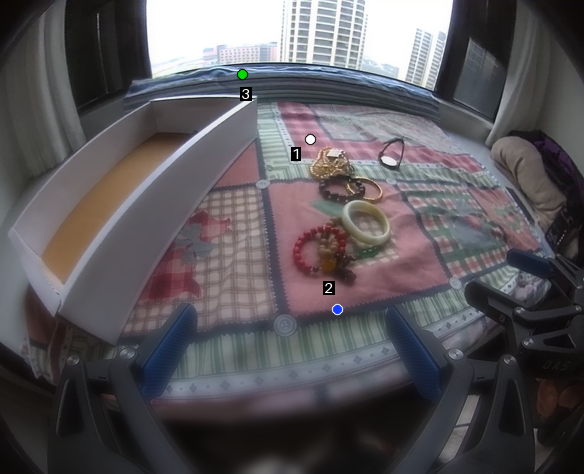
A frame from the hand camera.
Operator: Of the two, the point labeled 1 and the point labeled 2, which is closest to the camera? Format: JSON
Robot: {"value": "point labeled 2"}
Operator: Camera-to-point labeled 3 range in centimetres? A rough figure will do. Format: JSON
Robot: {"value_cm": 55}
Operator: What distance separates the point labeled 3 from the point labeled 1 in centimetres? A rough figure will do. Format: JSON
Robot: {"value_cm": 35}
